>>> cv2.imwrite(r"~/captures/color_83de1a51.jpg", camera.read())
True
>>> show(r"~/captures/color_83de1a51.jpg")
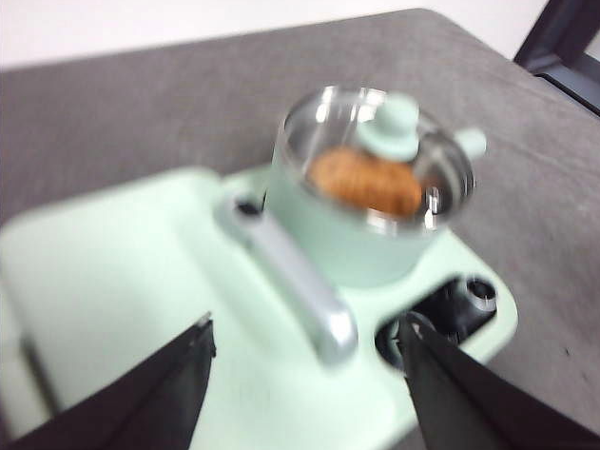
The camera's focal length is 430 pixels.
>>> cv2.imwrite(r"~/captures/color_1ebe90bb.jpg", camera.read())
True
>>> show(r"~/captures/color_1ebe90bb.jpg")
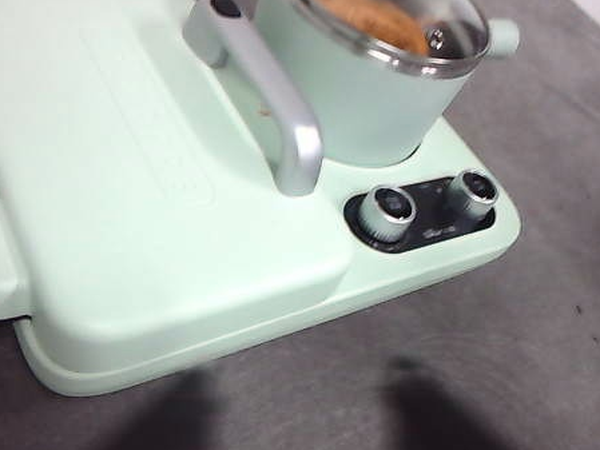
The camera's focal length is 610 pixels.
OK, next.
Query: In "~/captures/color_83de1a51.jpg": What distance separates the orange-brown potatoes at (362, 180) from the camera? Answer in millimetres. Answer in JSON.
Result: {"result_mm": 319}
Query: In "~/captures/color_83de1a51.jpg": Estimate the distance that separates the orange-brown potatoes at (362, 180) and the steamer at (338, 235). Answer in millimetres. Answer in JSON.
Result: {"result_mm": 49}
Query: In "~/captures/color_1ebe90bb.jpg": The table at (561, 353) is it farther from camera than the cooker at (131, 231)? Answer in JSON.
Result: {"result": true}
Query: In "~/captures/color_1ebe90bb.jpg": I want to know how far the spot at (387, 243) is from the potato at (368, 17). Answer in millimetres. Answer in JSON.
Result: {"result_mm": 147}
